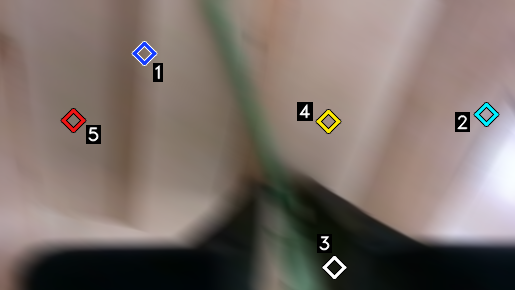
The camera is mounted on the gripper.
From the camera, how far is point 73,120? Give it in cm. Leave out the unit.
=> 9.1
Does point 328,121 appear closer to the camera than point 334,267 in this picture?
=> no
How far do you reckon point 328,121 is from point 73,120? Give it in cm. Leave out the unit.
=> 9.0
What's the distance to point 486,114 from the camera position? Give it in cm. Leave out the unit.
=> 8.9
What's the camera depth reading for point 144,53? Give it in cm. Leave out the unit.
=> 8.2
